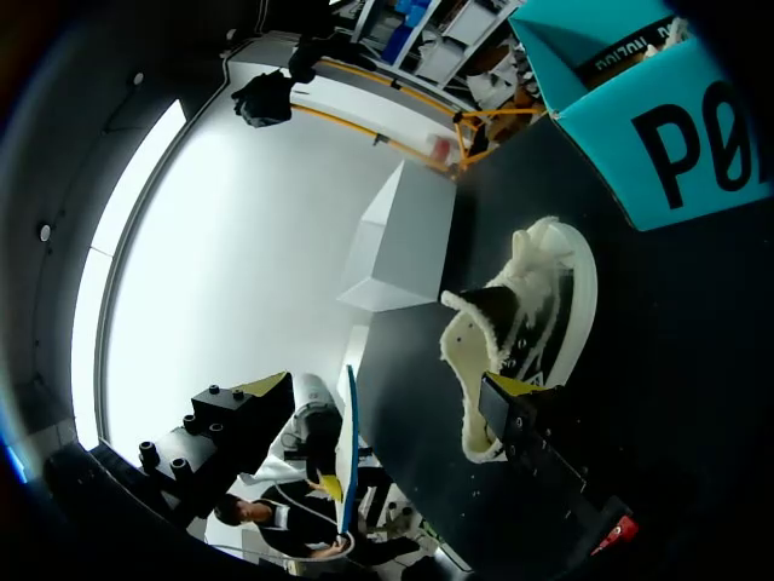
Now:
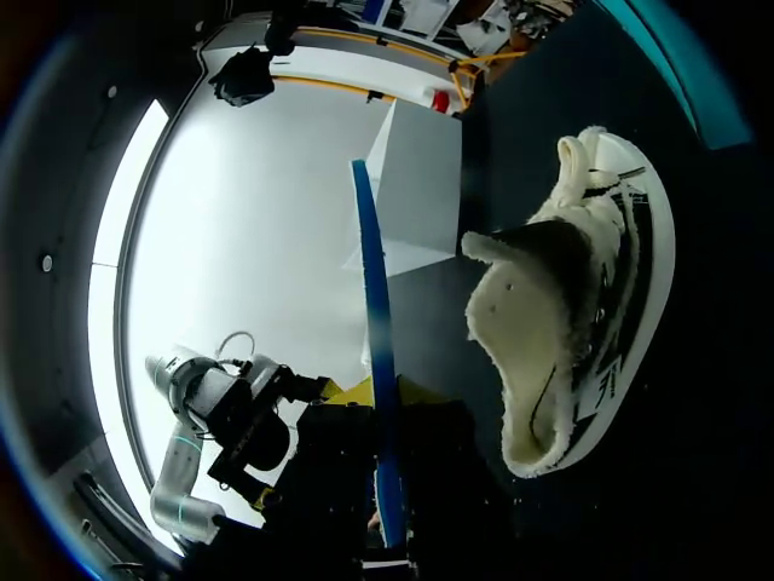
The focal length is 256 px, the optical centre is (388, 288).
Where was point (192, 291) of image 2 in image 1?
[185, 297]
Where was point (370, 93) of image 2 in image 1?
[378, 136]
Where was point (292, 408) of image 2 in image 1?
hidden
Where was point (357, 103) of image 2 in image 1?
[364, 144]
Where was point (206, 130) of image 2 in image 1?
[220, 140]
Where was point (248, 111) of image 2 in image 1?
[263, 133]
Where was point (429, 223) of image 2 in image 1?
[419, 272]
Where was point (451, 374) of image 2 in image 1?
[425, 394]
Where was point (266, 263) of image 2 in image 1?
[259, 283]
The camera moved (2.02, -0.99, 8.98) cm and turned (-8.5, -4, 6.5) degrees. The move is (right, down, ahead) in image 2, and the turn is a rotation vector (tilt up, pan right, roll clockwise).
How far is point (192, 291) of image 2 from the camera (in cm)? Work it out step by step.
Same point in image 1: (185, 297)
Lens distortion: too large to triangulate
Depth by eye ≈ 129.4 cm
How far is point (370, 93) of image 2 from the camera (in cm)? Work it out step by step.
Same point in image 1: (378, 136)
Lens distortion: too large to triangulate
Depth by eye ≈ 109.1 cm
